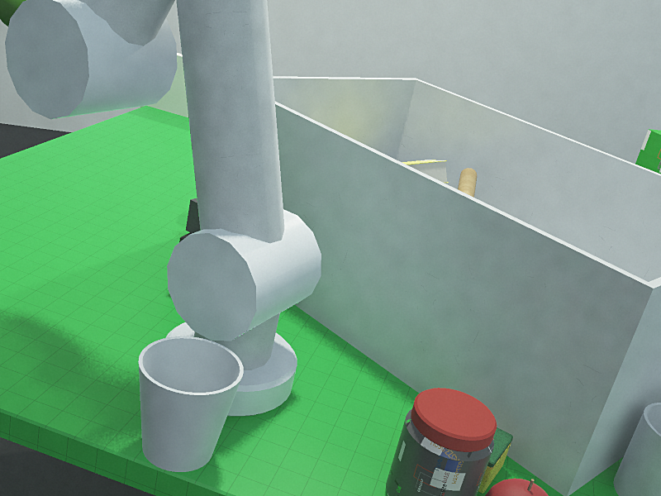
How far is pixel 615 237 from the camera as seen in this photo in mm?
1080

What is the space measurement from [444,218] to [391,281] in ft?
0.34

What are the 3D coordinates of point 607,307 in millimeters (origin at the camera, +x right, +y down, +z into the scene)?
(237, 51, 681)

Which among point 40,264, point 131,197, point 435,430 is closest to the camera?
point 435,430

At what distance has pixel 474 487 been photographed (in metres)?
0.65

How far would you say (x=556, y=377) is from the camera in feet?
2.38

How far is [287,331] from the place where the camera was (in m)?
0.91

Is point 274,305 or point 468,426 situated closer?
point 468,426

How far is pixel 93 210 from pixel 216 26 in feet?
1.68

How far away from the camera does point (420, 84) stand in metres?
1.27

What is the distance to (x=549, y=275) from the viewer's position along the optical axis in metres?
0.72

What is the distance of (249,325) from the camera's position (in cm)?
69.2

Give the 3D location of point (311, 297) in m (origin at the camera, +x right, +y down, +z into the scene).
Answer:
(-0.023, 0.058, 0.945)

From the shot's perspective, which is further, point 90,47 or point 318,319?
point 318,319

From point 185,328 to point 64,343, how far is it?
0.12 m

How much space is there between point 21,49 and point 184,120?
901mm

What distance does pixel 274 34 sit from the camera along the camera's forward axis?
4029 millimetres
